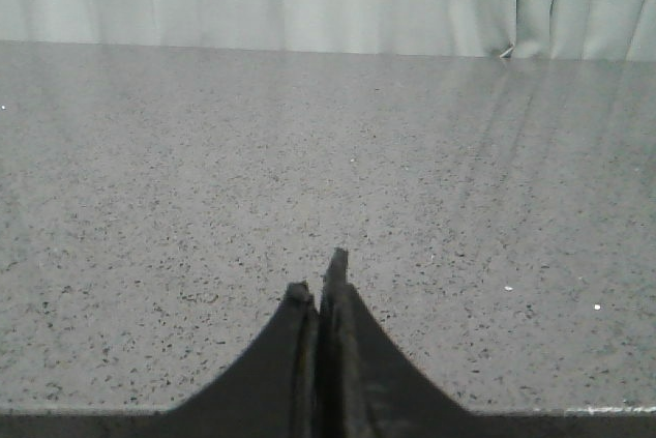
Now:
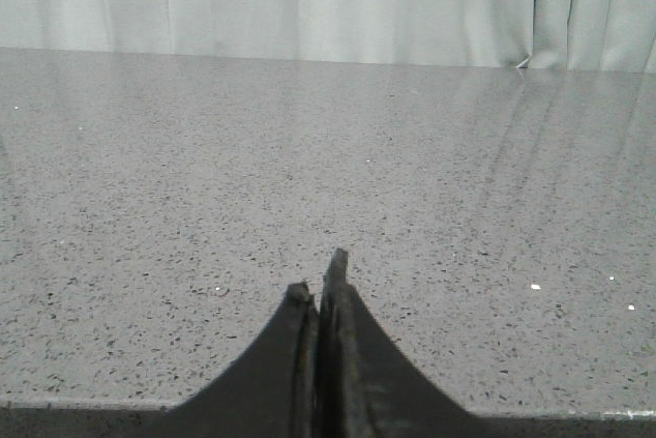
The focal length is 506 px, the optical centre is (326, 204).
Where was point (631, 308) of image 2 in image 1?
[597, 307]
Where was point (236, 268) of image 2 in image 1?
[224, 274]
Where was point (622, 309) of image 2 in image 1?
[588, 308]
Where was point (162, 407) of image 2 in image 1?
[156, 412]
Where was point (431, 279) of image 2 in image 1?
[410, 281]
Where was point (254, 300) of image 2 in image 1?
[241, 306]
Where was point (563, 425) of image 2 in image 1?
[529, 421]
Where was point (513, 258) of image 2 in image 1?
[488, 259]
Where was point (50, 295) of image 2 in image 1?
[45, 304]
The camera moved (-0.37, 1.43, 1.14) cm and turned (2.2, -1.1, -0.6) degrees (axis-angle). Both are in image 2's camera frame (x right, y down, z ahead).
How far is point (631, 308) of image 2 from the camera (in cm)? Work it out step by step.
Same point in image 1: (597, 307)
Lens distortion: small
With the camera's turn undone = (597, 307) rotated by (-2.2, 1.1, 0.6) degrees = (611, 332)
Parallax in y = 332 - 308 = 24 px
Pixels from centre = 332 - 204 = 128 px
Depth = (focal length * move down - pixels from centre * move ahead) / parallax = (506 * 1.43 - 128 * 1.14) / 24 = (723.58 - 145.92) / 24 = 577.66 / 24 = 24.1 cm
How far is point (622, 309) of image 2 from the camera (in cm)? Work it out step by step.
Same point in image 1: (588, 308)
Lens distortion: small
With the camera's turn undone = (588, 308) rotated by (-2.2, 1.1, 0.6) degrees = (602, 332)
Parallax in y = 332 - 309 = 23 px
Pixels from centre = 332 - 204 = 128 px
Depth = (focal length * move down - pixels from centre * move ahead) / parallax = (506 * 1.43 - 128 * 1.14) / 23 = (723.58 - 145.92) / 23 = 577.66 / 23 = 25.1 cm
